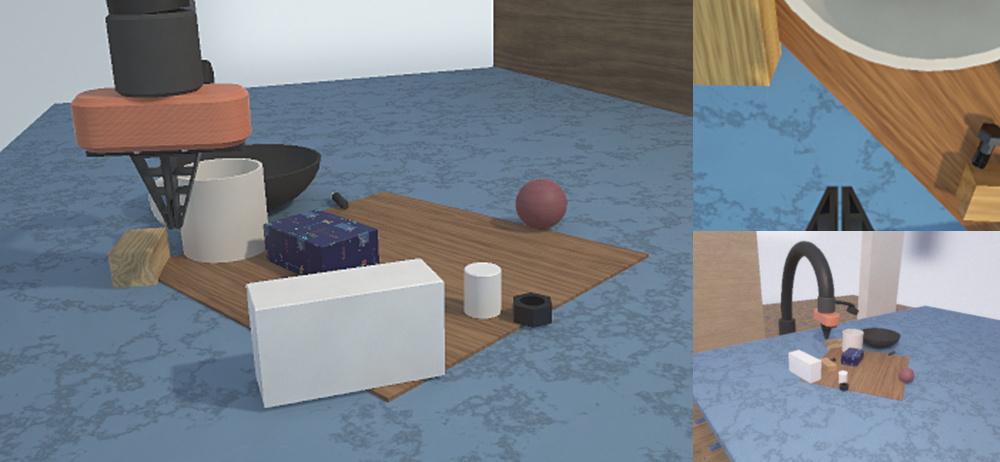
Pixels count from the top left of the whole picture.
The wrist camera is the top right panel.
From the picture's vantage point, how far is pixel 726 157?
20.6cm

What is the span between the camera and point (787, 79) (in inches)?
6.78

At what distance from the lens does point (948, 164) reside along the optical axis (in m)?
0.204

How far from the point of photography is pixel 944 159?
0.202 m

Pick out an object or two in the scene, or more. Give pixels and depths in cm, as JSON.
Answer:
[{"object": "bolt", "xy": [985, 147], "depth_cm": 18.3}]

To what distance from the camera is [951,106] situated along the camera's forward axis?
17.8 cm

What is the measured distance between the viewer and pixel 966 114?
18.2 cm

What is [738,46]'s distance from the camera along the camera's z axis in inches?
5.03
